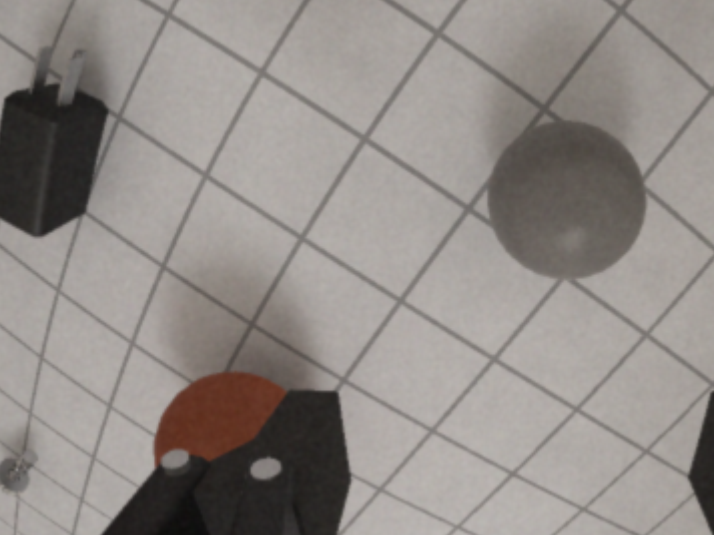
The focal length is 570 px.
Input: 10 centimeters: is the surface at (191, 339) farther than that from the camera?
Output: Yes
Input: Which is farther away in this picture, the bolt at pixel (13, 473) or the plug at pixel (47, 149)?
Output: bolt
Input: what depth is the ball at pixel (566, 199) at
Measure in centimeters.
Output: 12.3
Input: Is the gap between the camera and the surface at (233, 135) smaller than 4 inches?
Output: No
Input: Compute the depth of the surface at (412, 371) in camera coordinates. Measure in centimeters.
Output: 19.5
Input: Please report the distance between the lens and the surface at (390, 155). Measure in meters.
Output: 0.169
